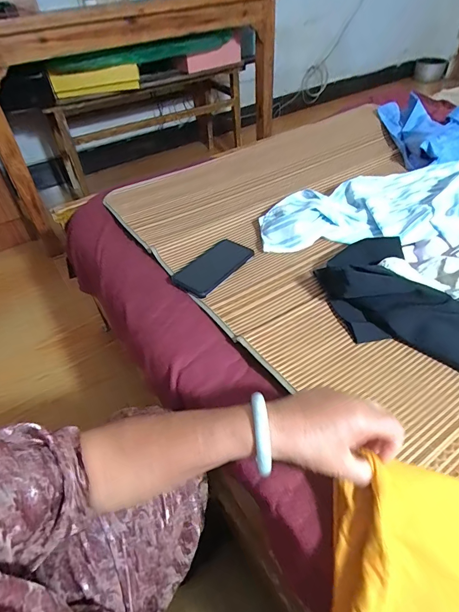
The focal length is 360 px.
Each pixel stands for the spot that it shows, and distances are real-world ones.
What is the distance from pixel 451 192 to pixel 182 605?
0.98m

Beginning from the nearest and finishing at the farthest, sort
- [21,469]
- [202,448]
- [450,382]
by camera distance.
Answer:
1. [21,469]
2. [202,448]
3. [450,382]

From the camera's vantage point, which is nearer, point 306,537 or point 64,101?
point 306,537

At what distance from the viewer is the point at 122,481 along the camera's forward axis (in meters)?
0.35

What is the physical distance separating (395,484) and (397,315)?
10.08 inches

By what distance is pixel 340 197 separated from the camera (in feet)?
2.60

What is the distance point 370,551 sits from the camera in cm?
32.5

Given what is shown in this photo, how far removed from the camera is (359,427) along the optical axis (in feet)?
1.09

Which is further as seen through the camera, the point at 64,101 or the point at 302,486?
the point at 64,101

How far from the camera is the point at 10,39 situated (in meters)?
1.08

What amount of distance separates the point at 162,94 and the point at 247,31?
54.0 centimetres

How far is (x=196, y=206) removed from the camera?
2.754 ft

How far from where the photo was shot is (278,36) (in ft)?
7.38

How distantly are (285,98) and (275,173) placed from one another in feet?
6.42

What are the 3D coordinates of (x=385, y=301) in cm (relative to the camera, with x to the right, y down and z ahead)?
(23.4, -0.7, 53.3)

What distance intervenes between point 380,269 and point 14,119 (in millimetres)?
1820

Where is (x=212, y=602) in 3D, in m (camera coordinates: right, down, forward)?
(-0.032, 0.561, 0.675)

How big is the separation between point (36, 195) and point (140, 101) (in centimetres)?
83.1

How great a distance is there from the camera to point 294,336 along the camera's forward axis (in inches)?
21.64

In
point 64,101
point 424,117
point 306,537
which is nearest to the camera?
point 306,537

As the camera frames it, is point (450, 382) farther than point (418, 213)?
No

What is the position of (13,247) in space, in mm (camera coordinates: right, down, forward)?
(-935, -252, 1528)

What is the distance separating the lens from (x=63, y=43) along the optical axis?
45.70 inches
